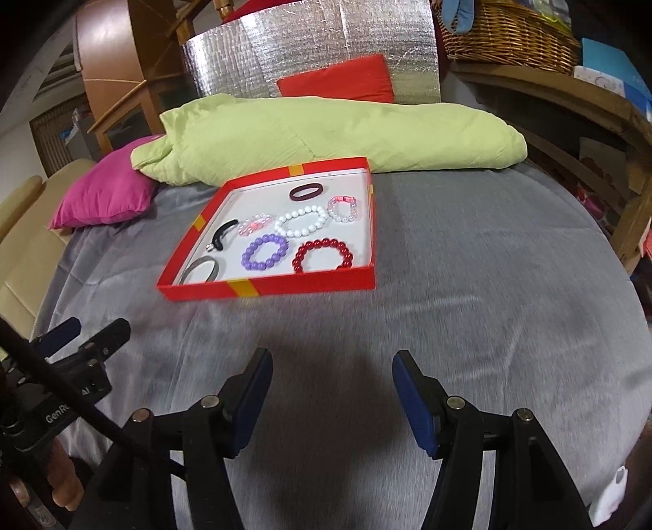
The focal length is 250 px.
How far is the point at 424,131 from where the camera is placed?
0.344m

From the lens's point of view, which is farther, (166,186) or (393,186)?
(166,186)

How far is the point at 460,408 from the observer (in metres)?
0.070

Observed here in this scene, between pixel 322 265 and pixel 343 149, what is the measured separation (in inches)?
9.95

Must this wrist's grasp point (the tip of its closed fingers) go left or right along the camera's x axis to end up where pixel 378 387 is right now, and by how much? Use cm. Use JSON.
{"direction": "right", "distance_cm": 3.4}

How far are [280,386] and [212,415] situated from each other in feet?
0.400

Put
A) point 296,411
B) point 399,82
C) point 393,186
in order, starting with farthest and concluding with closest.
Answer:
1. point 399,82
2. point 393,186
3. point 296,411

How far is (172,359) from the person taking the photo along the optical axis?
21.7 centimetres

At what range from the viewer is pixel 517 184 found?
1.069 ft

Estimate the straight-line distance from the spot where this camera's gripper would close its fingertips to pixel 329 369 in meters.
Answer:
0.064

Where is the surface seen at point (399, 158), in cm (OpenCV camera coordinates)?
(11.7, -21.7, 37.1)

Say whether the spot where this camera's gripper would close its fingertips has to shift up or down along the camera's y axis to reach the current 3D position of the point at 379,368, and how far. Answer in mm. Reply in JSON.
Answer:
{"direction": "down", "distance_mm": 25}

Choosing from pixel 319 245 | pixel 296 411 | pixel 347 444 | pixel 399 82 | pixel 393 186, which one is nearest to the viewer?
pixel 347 444

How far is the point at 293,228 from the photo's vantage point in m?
0.309

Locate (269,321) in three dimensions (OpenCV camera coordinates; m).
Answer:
(-0.057, 0.032, 0.228)

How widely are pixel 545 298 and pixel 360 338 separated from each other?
19.6 centimetres

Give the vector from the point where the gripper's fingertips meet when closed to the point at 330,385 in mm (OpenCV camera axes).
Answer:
(-1, 37, 49)

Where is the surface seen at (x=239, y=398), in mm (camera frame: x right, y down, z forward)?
(-32, 39, 78)

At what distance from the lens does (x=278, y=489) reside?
13.2 centimetres

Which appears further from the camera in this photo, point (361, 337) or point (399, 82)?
point (399, 82)

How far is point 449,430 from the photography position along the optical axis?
0.066m

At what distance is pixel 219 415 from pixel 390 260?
0.220 meters

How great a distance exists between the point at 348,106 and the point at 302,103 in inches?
3.47

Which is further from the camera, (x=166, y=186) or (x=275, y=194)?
(x=166, y=186)

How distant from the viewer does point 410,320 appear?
0.662 ft

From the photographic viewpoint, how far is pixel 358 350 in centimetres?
19.3

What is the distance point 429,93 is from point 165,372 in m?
1.099
